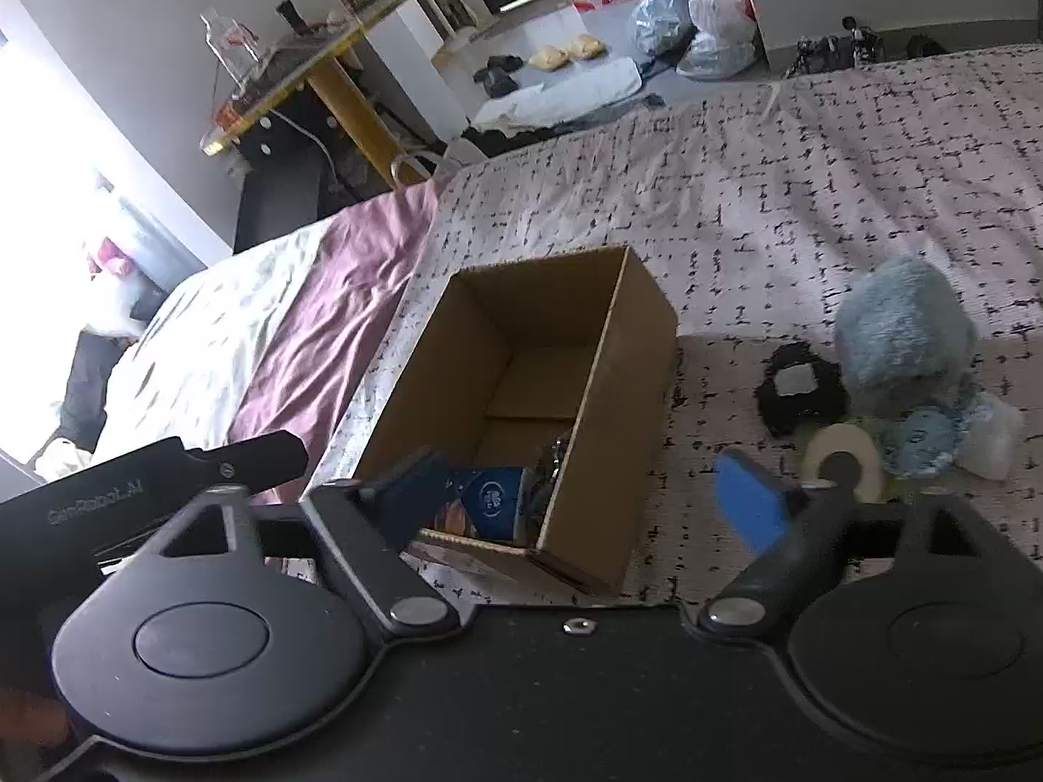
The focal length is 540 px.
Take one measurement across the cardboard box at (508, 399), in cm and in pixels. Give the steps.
Actual size ≈ 17.7 cm
Endpoints: (401, 373), (660, 437)
Size in pixels = √((660 − 401)² + (437 − 373)²) = 267 px
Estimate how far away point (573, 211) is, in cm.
54.9
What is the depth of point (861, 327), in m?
0.256
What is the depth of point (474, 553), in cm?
25.3
